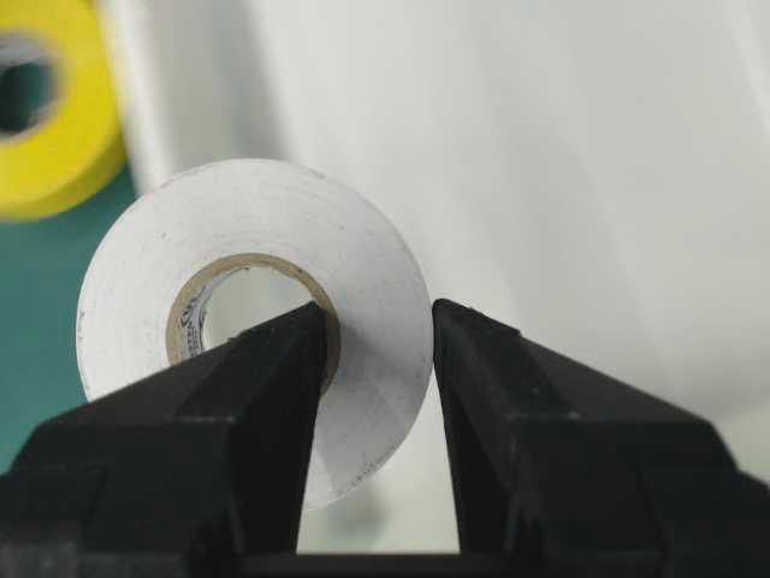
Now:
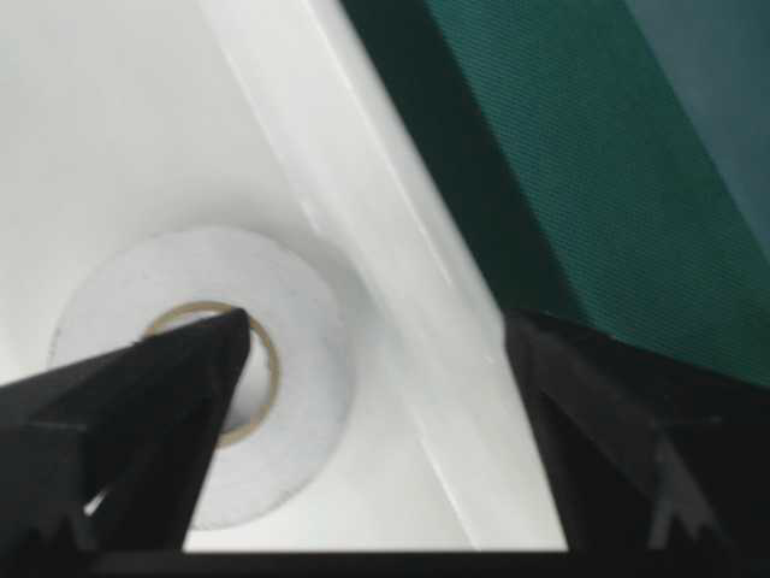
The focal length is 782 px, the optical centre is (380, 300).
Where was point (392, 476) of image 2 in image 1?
[745, 206]
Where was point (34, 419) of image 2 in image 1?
on the gripper
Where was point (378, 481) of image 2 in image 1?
[733, 207]
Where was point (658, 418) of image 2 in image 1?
on the gripper
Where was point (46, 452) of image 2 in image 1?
on the gripper
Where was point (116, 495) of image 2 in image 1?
on the gripper
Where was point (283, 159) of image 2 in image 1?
out of view
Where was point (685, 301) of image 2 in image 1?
out of view
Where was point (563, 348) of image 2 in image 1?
on the gripper
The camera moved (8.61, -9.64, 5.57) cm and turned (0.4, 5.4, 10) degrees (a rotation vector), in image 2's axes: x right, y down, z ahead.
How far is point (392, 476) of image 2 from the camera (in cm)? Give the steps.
Same point in image 1: (745, 206)
Lens distortion: small
Without the rotation = (745, 206) rotated by (-0.4, -5.4, -10) degrees = (639, 162)
Disparity in y = 162 - 476 = -314 px
Pixels from centre = 162 - 300 = -138 px
Depth = (focal length × move down - pixels from centre × move ahead) / disparity = (782 × (-9.64) - (-138) × 5.57) / (-314) = (-7538.48 - (-768.66)) / (-314) = -6769.82 / (-314) = 21.6 cm
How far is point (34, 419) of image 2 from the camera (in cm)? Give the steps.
Same point in image 1: it moves with the camera, so can't triangulate
Estimated depth ≈ 9.1 cm
